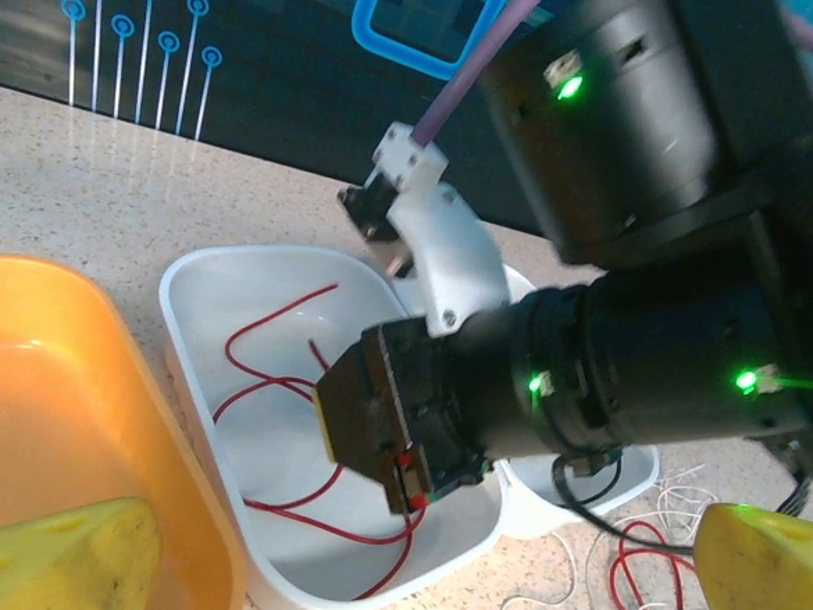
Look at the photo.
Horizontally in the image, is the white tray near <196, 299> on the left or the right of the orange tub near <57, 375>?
right
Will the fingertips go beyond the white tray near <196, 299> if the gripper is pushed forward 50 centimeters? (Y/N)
Y
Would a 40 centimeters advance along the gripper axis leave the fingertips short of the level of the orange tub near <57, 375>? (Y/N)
N
